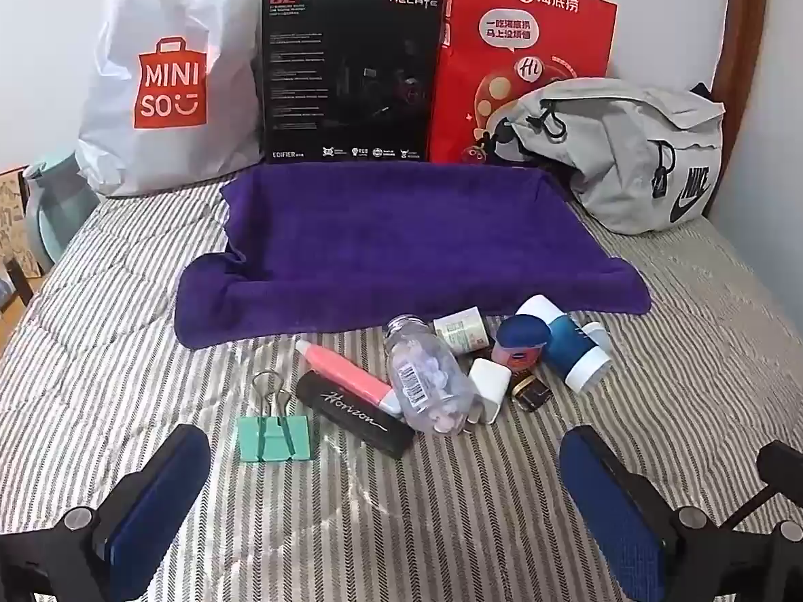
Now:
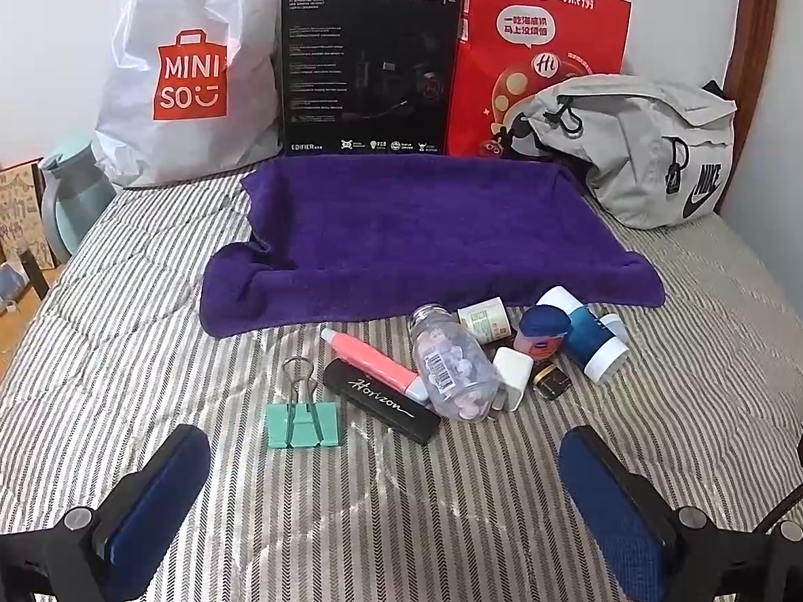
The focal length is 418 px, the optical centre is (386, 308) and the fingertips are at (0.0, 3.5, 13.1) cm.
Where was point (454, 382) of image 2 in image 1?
[427, 396]
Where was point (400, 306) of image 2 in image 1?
[376, 316]
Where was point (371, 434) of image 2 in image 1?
[344, 448]
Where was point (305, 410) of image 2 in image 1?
[276, 424]
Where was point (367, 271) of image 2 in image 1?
[343, 281]
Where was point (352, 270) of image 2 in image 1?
[329, 280]
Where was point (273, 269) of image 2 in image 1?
[247, 280]
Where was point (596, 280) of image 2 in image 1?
[579, 288]
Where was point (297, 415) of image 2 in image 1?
[268, 429]
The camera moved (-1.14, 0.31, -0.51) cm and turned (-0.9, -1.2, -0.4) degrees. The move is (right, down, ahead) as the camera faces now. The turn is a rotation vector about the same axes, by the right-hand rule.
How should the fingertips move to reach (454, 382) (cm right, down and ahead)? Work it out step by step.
Match in image 1: (427, 396)
Lens distortion: small
With the camera's turn undone = (427, 396) rotated by (0.9, 1.2, 0.4) degrees = (435, 390)
Parallax in x = 435 - 454 = -19 px
Pixels from centre = 435 - 386 = 49 px
Depth = (focal length · move right - pixels from centre · move ahead) / parallax = (418 · (-1.14) - 49 · (-0.51)) / (-19) = (-476.52 - (-24.99)) / (-19) = -451.53 / (-19) = 23.8 cm
Right of the camera = (x - centre x) · depth / focal length = (454 - 386) · 23.8 / 418 = 3.9 cm
Down from the camera = (y - centre y) · depth / focal length = (382 - 308) · 23.8 / 418 = 4.2 cm
From the fingertips = (right, down, depth) - fingertips = (3.9, 4.2, 23.8) - (0.0, 3.5, 13.1) = (3.9, 0.7, 10.7) cm
Between the fingers? no
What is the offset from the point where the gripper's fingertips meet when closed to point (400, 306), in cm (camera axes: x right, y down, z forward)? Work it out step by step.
Match in image 1: (376, 316)
Lens distortion: small
With the camera's turn undone = (376, 316) rotated by (0.9, 1.2, 0.4) degrees = (385, 309)
Parallax in x = 385 - 400 = -15 px
Pixels from centre = 385 - 386 = -1 px
Depth = (focal length · move right - pixels from centre · move ahead) / parallax = (418 · (-1.14) - (-1) · (-0.51)) / (-15) = (-476.52 - 0.51) / (-15) = -477.03 / (-15) = 31.8 cm
Right of the camera = (x - centre x) · depth / focal length = (400 - 386) · 31.8 / 418 = 1.1 cm
Down from the camera = (y - centre y) · depth / focal length = (306 - 308) · 31.8 / 418 = -0.2 cm
From the fingertips = (right, down, depth) - fingertips = (1.1, -0.2, 31.8) - (0.0, 3.5, 13.1) = (1.1, -3.7, 18.7) cm
Between the fingers? no
